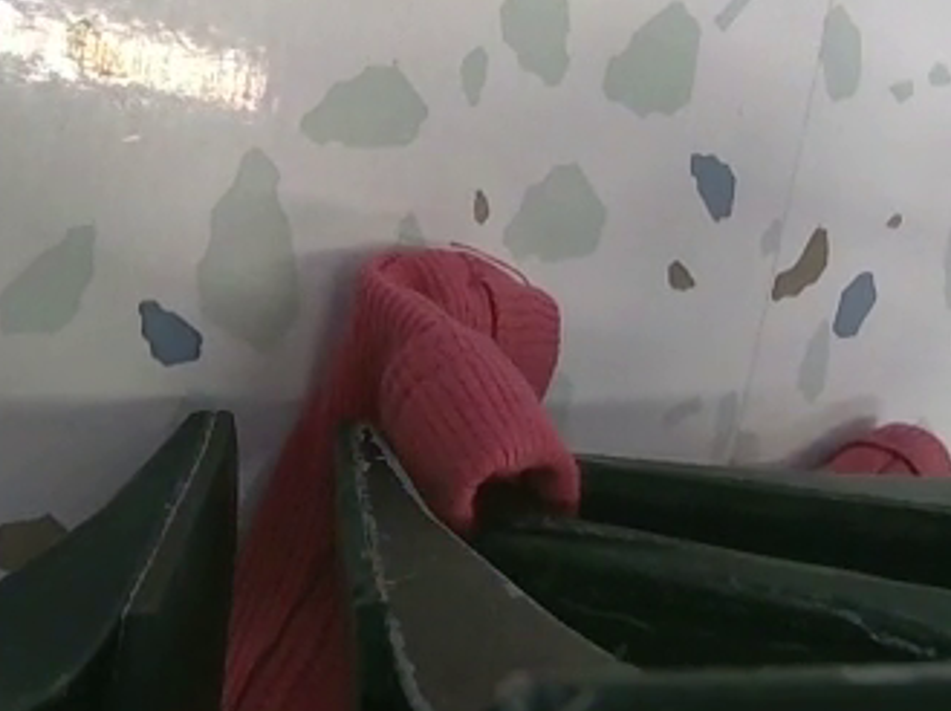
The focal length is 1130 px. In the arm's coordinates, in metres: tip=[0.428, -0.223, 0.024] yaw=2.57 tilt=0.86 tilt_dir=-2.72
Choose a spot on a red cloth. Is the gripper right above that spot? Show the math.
Red cloth: at (446, 359)
Spot straight below the gripper: (243, 419)
Gap right in the picture ≈ 0.018 m
Gap up in the picture ≈ 0.011 m
Picture right, in the arm's axes = (cos(yaw), sin(yaw)) = (cos(2.57), sin(2.57)) = (-0.841, 0.541)
Picture up, in the arm's axes = (-sin(yaw), cos(yaw)) = (-0.541, -0.841)
Move = gap right × picture right + gap up × picture up = 0.018 × (-0.841, 0.541) + 0.011 × (-0.541, -0.841) = (-0.021, 0.000) m
New position = tip + move = (0.428, -0.223) + (-0.021, 0.000) = (0.407, -0.223) m
Length of the move = √((-0.021)² + 0.000²) = 0.021 m
Lined up (within 0.02 m)? 0.021 ≥ 0.02, so no
